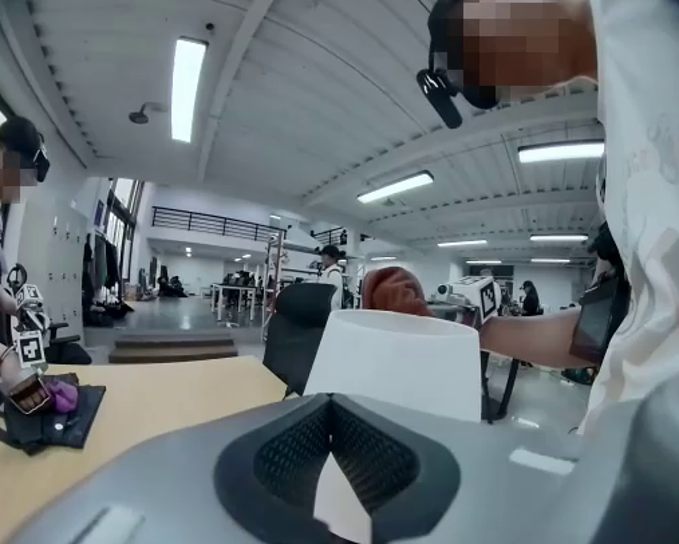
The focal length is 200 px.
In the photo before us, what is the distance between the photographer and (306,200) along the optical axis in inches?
146.13

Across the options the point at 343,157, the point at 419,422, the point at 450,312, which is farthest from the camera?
the point at 343,157

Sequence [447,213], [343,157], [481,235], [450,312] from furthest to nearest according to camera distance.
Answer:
1. [481,235]
2. [447,213]
3. [343,157]
4. [450,312]

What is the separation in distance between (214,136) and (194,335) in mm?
2774

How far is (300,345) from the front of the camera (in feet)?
2.55

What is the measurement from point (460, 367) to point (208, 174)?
3.87 m

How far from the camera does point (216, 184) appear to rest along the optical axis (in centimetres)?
292.7

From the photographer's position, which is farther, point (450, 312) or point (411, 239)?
point (411, 239)

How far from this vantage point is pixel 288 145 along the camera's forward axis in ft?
7.59

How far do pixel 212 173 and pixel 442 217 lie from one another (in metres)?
4.21

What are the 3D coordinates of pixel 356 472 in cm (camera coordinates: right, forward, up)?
(1.0, 7.1, -9.7)

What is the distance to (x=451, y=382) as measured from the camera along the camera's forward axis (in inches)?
4.83

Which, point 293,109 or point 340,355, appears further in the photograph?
point 293,109

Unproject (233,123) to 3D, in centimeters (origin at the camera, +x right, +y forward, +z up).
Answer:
(-113.5, 184.3, 168.0)

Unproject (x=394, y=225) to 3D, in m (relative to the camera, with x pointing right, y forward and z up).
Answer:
(1.210, 4.402, 1.030)

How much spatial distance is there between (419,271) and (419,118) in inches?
132.02

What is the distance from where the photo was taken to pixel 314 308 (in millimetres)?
740

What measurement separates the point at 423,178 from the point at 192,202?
16.548ft

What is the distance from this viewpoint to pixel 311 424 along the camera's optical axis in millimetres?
80

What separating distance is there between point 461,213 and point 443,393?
4.16 m

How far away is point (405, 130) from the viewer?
195.5 cm

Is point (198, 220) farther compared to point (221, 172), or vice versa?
point (198, 220)

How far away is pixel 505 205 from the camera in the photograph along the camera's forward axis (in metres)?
2.81
